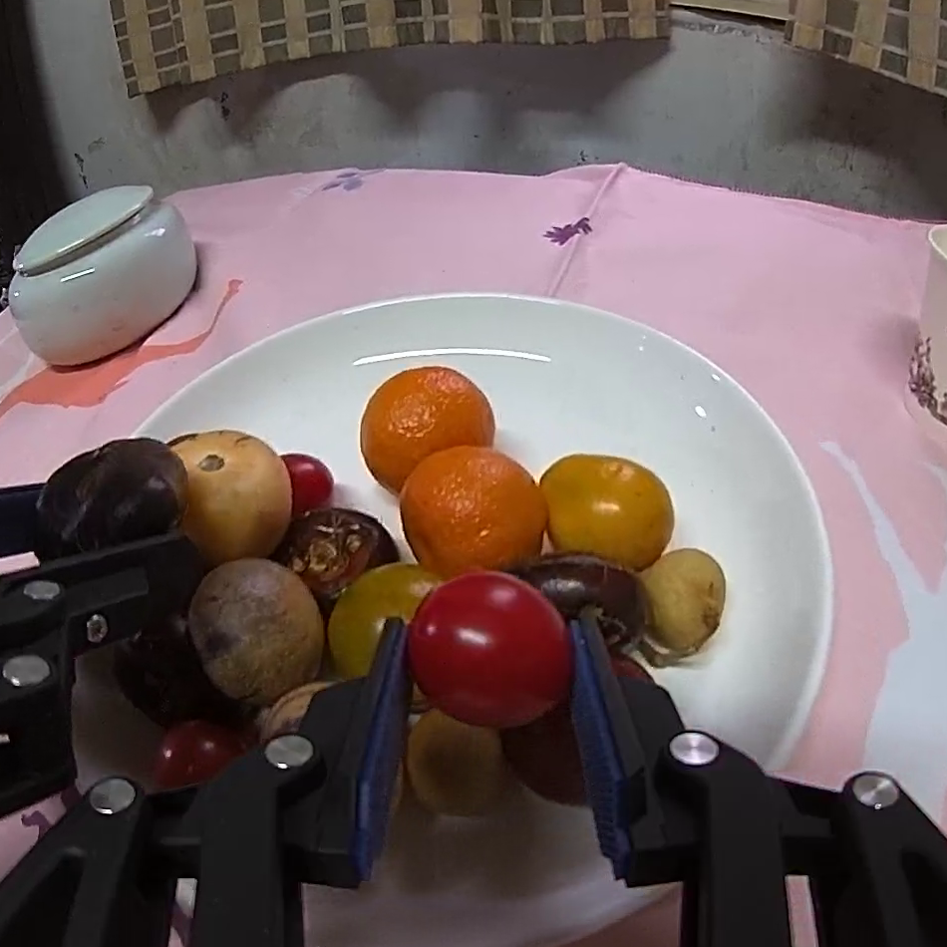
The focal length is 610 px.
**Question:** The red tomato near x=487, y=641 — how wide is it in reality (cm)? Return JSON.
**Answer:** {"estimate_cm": 3.0}

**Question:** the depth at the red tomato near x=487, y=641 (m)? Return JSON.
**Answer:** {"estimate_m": 0.106}

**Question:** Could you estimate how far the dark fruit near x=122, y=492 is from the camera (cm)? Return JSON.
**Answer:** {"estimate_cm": 12.2}

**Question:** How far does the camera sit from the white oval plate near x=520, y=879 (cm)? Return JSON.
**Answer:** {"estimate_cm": 12.5}

